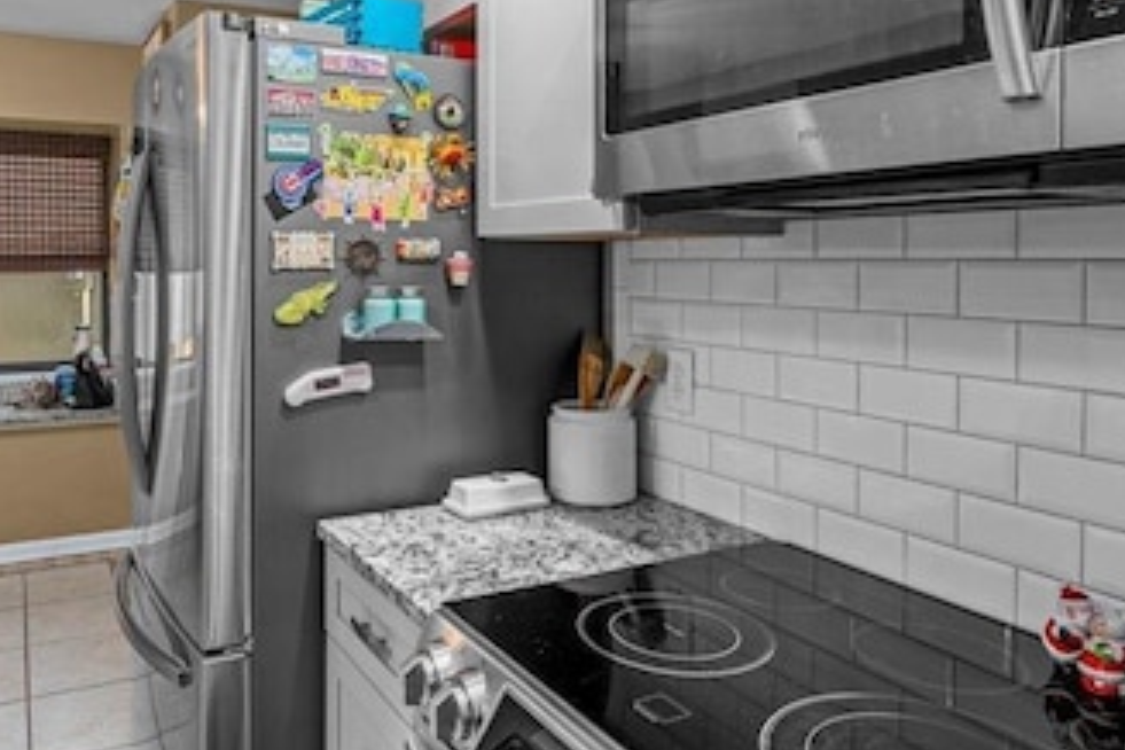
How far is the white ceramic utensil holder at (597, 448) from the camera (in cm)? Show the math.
Opposite edges: (575, 401), (575, 507)
True size ~ 20.2 cm
Size in pixels = 507 - 401 = 106 px
Focal length ~ 930 px
Depth = focal length * true size / size in pixels = 930 * 20.2 / 106 = 177.2 cm
